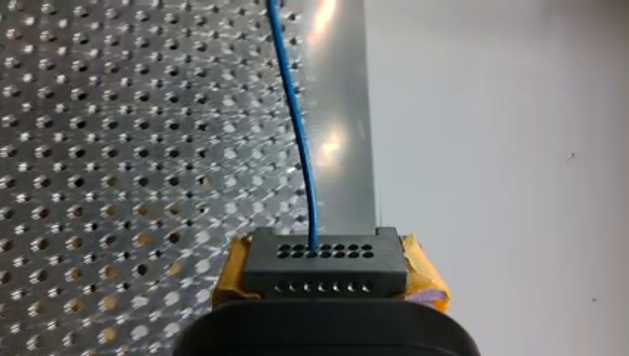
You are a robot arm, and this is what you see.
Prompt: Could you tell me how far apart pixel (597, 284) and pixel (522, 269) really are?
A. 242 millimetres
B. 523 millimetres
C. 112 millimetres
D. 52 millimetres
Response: A.

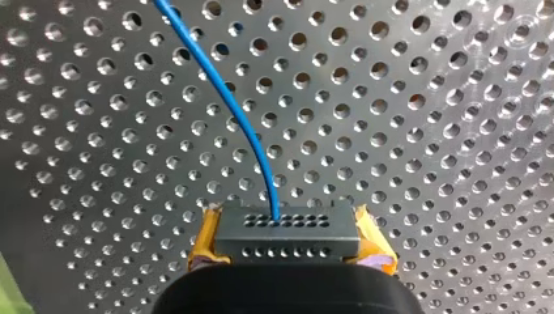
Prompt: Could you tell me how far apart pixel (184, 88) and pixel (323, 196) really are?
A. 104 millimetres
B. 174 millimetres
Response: A.

